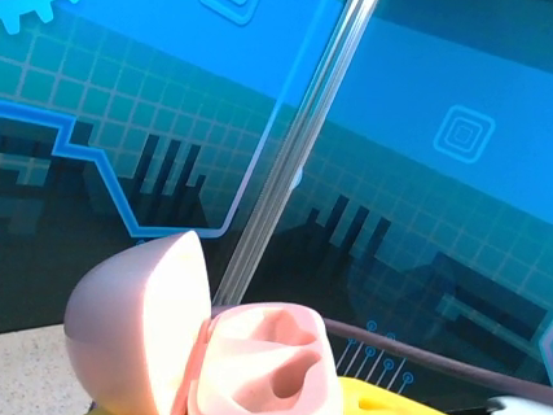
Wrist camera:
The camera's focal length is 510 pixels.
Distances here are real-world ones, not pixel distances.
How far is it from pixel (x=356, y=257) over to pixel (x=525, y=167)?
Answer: approx. 29.7 centimeters
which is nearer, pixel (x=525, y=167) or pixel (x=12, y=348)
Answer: pixel (x=12, y=348)
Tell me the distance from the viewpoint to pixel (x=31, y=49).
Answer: approx. 50.8 centimeters
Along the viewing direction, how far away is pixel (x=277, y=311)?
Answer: approx. 9.2 centimeters
